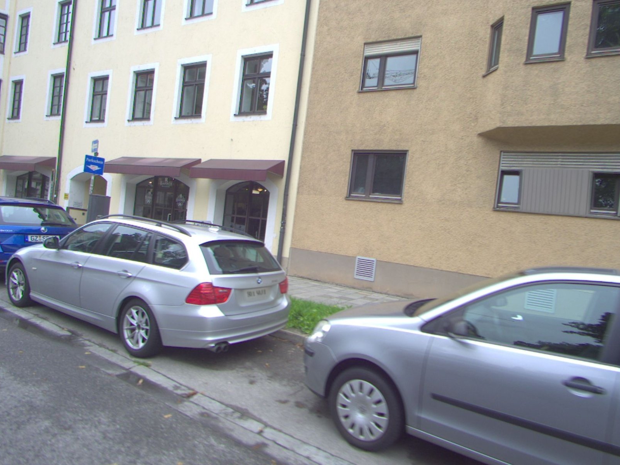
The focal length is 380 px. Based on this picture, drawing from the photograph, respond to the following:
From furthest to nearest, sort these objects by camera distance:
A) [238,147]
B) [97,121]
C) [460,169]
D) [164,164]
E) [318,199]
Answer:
[97,121]
[164,164]
[238,147]
[318,199]
[460,169]

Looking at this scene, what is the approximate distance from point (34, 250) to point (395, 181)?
9608 millimetres

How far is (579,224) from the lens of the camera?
24.6 ft

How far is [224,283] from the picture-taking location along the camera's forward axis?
3934 mm

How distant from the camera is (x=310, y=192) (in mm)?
10803

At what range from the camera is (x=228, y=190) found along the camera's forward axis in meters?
13.0

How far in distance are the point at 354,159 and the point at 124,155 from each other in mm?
9759

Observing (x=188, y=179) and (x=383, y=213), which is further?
(x=188, y=179)

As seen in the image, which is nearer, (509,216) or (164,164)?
(509,216)

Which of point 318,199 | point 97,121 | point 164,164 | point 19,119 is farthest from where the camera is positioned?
point 19,119

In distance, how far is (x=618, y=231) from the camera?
718 centimetres

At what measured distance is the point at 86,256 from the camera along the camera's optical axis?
4.67m

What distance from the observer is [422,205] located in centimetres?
917

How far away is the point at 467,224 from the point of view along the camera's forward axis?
28.3ft

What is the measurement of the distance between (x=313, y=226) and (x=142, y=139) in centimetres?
820

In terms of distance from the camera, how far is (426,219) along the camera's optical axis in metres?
9.09

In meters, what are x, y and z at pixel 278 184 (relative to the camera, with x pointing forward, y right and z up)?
(11.42, -0.93, 1.36)

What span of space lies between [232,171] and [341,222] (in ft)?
11.7

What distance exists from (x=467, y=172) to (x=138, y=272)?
23.9 feet

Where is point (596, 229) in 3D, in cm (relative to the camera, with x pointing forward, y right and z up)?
(735, 573, 6)

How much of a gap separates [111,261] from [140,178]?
11.4 metres

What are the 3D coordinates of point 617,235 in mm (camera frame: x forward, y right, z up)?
(7182, 6017, -57)

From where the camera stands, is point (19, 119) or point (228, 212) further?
point (19, 119)
